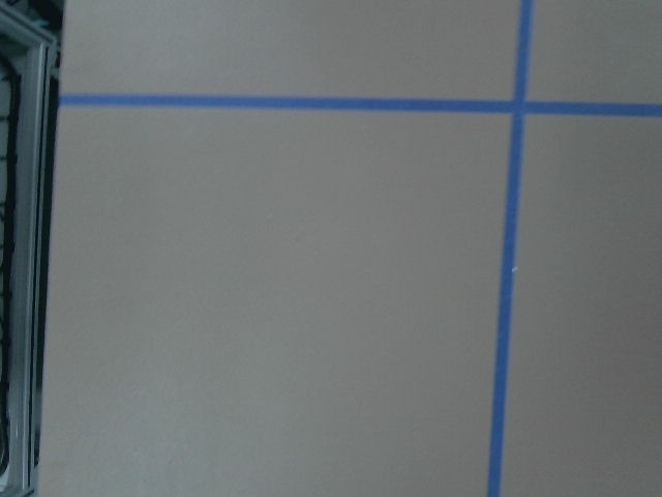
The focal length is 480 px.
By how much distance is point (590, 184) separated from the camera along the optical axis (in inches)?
15.04

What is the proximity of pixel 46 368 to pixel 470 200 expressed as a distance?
1.321 ft

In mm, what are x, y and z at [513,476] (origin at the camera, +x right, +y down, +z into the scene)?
(149, 185, 391)

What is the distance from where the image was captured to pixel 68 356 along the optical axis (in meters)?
0.431

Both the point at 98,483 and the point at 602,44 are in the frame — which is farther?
the point at 98,483

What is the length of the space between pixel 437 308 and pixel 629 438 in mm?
183

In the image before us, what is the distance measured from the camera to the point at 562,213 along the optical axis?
38.5 cm

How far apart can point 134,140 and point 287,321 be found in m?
0.208

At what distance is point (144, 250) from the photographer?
424 mm

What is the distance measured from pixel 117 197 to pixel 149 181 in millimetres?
32

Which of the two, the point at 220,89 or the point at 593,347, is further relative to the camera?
the point at 220,89

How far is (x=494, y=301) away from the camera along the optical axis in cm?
39.1

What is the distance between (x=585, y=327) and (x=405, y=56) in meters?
0.264

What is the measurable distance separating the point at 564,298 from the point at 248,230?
266 mm

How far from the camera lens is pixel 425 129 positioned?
1.298 feet

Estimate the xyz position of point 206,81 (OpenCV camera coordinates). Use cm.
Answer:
(-10.8, -14.6, 41.5)

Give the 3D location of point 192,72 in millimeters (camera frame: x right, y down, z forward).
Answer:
(-120, -154, 416)

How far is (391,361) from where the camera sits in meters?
0.401

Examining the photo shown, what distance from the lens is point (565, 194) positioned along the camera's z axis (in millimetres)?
384

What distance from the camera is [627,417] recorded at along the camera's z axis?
38.1cm

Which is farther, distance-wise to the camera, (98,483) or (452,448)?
(98,483)
